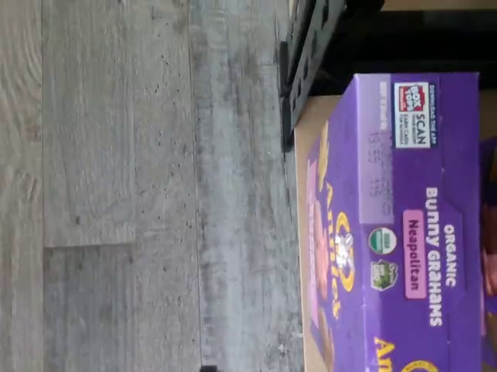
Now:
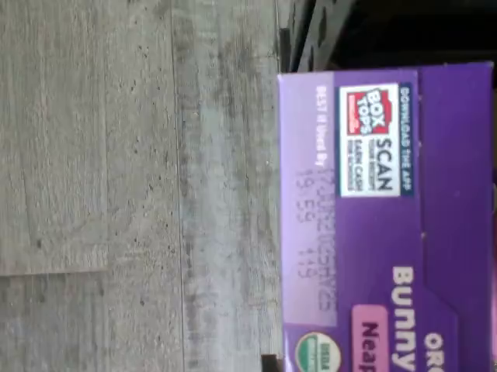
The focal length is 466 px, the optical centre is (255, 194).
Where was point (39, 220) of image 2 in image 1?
[77, 200]
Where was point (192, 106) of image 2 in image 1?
[206, 106]
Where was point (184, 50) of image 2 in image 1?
[199, 59]
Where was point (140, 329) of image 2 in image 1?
[163, 291]
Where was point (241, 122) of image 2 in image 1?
[247, 119]
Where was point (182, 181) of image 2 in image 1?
[197, 168]
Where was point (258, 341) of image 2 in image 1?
[261, 301]
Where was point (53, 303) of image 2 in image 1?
[89, 270]
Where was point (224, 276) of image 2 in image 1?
[233, 247]
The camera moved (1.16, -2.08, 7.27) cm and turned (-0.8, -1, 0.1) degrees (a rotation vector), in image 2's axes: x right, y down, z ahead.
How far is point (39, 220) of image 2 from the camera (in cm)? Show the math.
In image 1: (77, 200)
Lens distortion: small
Without the rotation = (77, 200) rotated by (0.8, 1, -0.1) degrees = (86, 194)
Disparity in x = 86 - 39 = 47 px
Pixels from centre = 86 - 255 = -169 px
Depth = (focal length * move right - pixels from centre * move ahead) / disparity = (466 * 1.16 - (-169) * 7.27) / 47 = (540.56 - (-1228.63)) / 47 = 1769.19 / 47 = 37.6 cm
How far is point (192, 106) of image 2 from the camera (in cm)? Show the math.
In image 1: (206, 106)
Lens distortion: small
Without the rotation = (206, 106) rotated by (0.8, 1, -0.1) degrees = (214, 99)
Disparity in x = 214 - 192 = 22 px
Pixels from centre = 214 - 255 = -41 px
Depth = (focal length * move right - pixels from centre * move ahead) / disparity = (466 * 1.16 - (-41) * 7.27) / 22 = (540.56 - (-298.07)) / 22 = 838.63 / 22 = 38.1 cm
